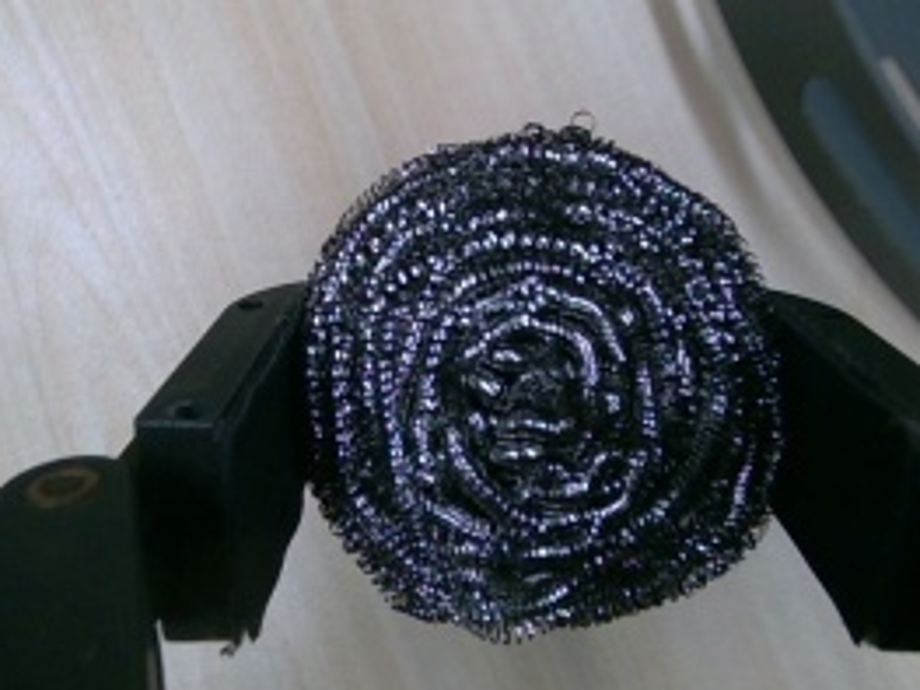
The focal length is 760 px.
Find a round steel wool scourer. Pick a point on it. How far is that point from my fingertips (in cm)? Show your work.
Where the fingertips would meet: at (513, 324), depth ≈ 11.2 cm
Round steel wool scourer: at (543, 366), depth ≈ 8.0 cm
Forward = object depth − fingertip depth = 8.0 − 11.2 = -3.2 cm
Right of the fingertips ≈ 0.1 cm
Down from the fingertips ≈ 0.3 cm
Straight-line distance = √(forward² + right² + down²) = √((-3.2)² + 0.1² + 0.3²) = 3.2 cm
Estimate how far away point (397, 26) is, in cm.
17.7
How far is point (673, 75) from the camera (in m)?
0.180
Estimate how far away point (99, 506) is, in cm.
6.2
